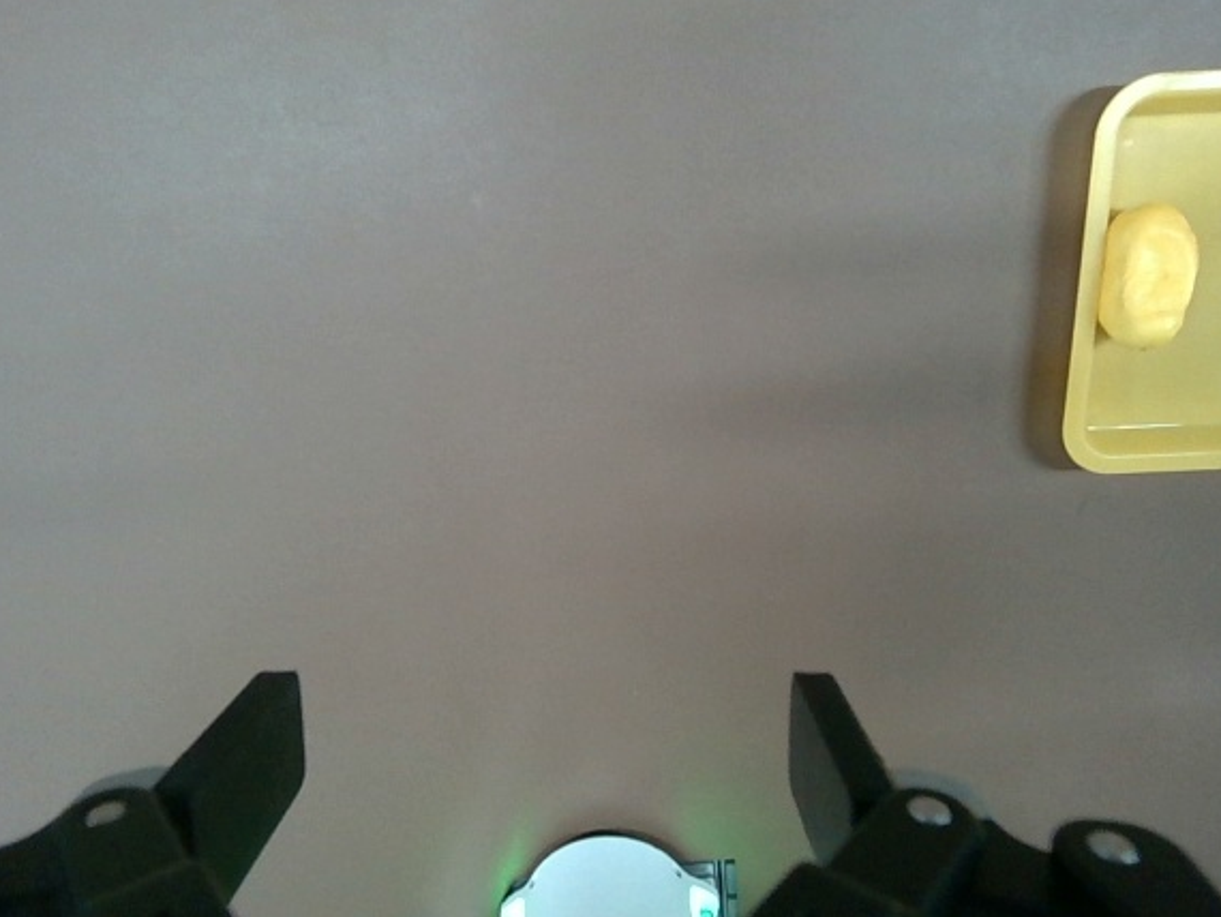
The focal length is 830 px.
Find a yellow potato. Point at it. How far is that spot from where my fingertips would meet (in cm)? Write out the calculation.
Where the fingertips would meet: at (547, 727), depth ~ 16.4 cm
Yellow potato: at (1153, 243), depth ~ 51.3 cm
Ahead = object depth - fingertip depth = 51.3 - 16.4 = 34.9 cm
Right of the fingertips ~ 35.5 cm
Down from the fingertips ~ -16.9 cm
Distance = sqrt(ahead**2 + right**2 + down**2) = sqrt(34.9**2 + 35.5**2 + (-16.9)**2) = 52.6 cm
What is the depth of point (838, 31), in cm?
52.0
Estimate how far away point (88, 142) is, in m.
0.545
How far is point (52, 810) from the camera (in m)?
0.693
